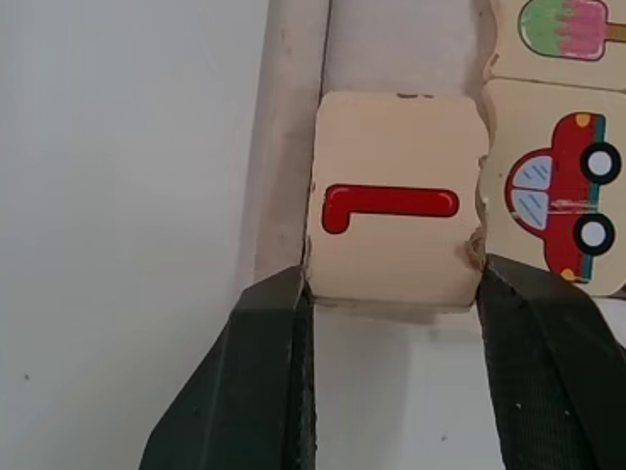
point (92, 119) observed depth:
0.119 m
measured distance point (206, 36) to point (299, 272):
0.049 m
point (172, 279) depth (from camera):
0.118 m
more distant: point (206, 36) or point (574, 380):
point (206, 36)
